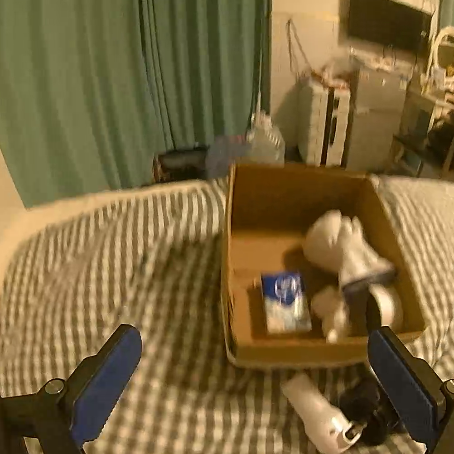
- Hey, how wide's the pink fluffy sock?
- I don't see the pink fluffy sock anywhere in the frame.
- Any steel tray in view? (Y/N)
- N
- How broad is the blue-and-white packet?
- approx. 5.0 cm
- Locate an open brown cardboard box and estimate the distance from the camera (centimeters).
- (304, 353), 22.2 cm
